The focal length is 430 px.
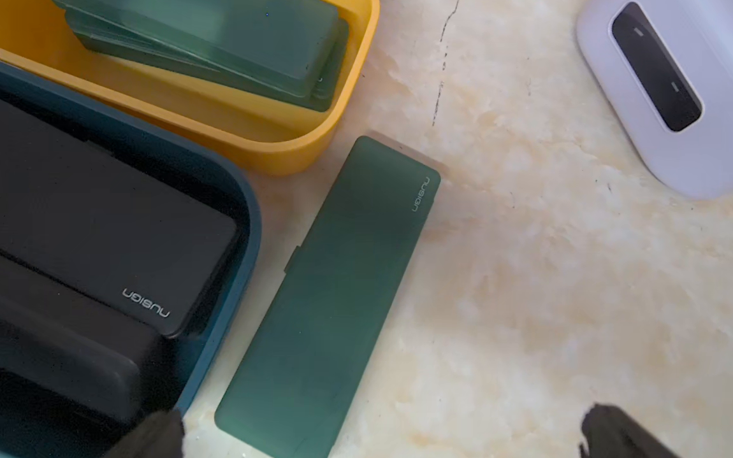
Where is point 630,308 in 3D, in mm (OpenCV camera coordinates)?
(201, 56, 325)

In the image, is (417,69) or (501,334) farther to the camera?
(417,69)

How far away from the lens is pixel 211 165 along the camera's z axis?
256 mm

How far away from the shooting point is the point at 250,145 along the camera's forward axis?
26.0 cm

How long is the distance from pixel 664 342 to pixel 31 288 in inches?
16.11

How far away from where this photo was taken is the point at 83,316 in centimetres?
22.8

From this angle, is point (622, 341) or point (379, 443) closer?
point (379, 443)

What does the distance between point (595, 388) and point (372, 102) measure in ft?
0.852

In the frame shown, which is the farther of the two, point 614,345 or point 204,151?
point 614,345

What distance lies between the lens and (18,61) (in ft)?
0.846

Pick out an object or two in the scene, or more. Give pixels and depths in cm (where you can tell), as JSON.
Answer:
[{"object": "yellow tub", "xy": [280, 151], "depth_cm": 26.4}, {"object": "table", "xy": [524, 323], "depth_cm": 31.2}, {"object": "blue tub", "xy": [208, 335]}, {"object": "loose green case", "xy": [326, 302], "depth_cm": 28.0}]

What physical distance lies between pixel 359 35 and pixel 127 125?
0.174 metres

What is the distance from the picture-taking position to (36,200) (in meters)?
0.246

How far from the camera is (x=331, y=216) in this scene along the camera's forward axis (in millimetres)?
296

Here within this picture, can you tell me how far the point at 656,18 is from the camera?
30.6cm

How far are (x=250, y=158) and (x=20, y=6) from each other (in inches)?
7.89

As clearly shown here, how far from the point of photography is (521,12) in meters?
0.401

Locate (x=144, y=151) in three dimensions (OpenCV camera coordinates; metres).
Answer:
(-0.142, -0.047, 0.277)
